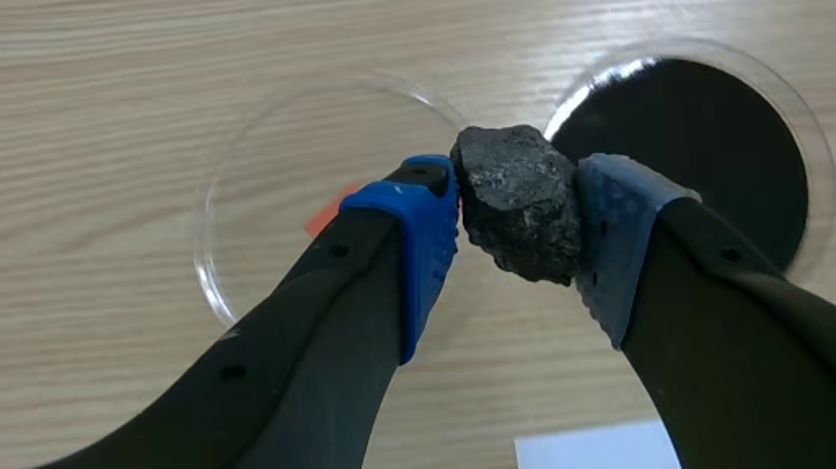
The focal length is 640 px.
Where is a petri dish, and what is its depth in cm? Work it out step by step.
Location: (691, 106)
Opposite edges: (589, 69), (835, 200)
Size in pixels = sqrt((835 - 589)^2 + (200 - 69)^2) = 279 px
Physical size ≈ 8.8 cm
Depth = focal length * physical size / size in pixels = 640 * 8.8 / 279 = 20.2 cm
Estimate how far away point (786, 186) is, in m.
0.20
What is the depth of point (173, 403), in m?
0.07
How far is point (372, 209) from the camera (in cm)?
11.7
